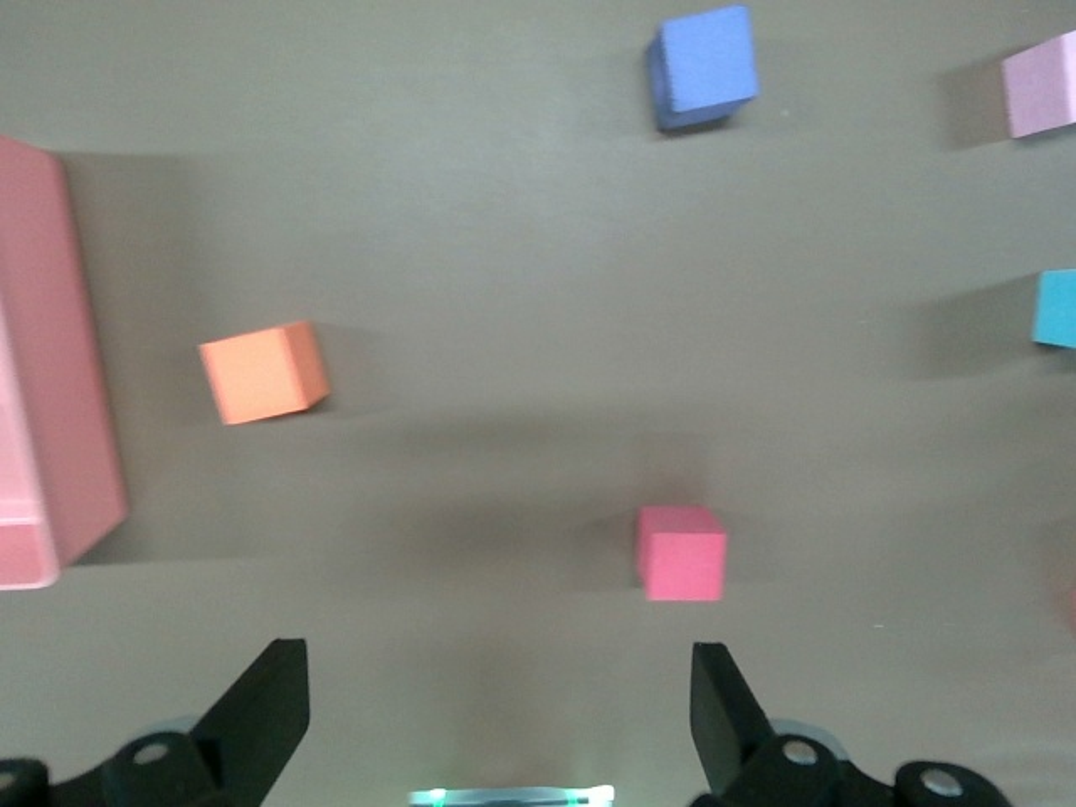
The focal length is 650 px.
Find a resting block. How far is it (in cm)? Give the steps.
Pixel: (681, 538)
Edge pixels: (681, 506), (681, 599)
Apparent span = 599 - 506 = 93 px
True span: about 7.8 cm
Depth = focal length * true span / apparent span = 650 * 7.8 / 93 = 54.5 cm
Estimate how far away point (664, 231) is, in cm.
52.0
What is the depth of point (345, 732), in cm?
61.6
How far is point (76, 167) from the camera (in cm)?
49.7
